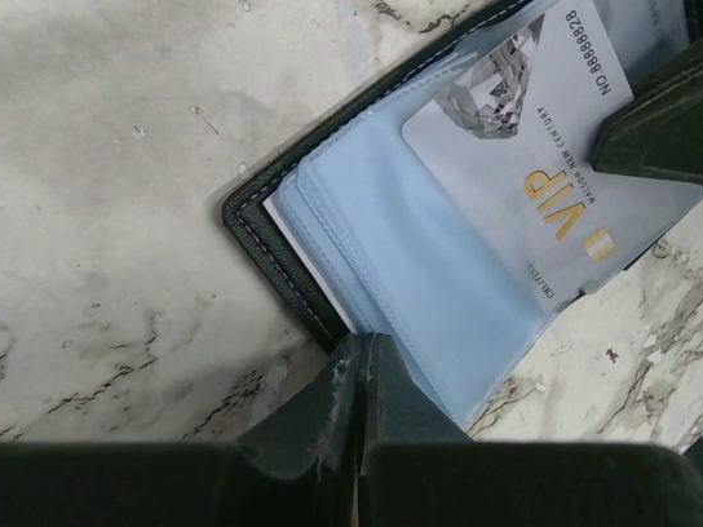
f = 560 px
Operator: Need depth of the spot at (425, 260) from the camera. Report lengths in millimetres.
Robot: 149 millimetres
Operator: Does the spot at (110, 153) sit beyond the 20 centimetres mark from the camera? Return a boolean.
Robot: False
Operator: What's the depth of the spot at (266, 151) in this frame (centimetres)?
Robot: 13.1 centimetres
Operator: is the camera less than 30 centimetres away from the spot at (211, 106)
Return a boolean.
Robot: True
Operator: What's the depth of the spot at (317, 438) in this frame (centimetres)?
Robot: 8.0 centimetres
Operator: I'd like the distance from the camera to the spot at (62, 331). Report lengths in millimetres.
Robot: 119 millimetres
